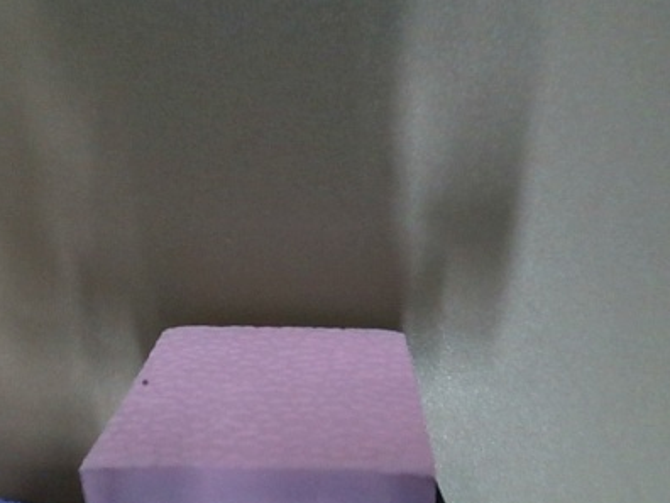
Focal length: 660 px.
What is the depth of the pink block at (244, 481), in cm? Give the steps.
Real span ~ 5.7 cm
Edges: (83, 481), (432, 481)
Apparent span = 432 - 83 = 349 px
Distance = focal length * real span / apparent span = 660 * 5.7 / 349 = 10.8 cm
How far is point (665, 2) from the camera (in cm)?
14.9
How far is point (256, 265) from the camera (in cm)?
16.8
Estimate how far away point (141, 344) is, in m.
0.17
